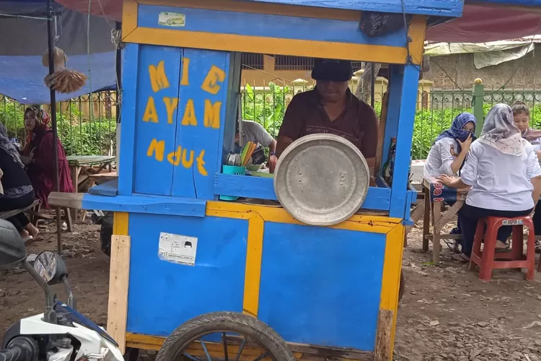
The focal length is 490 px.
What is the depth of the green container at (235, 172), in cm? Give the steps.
Endpoints: (234, 165), (230, 201)
Real size ≈ 18.6 cm
Size in the image = √((234 - 230)² + (201 - 165)²) = 36 px
Depth = focal length · real size / size in the image = 490 · 18.6 / 36 = 253.2 cm
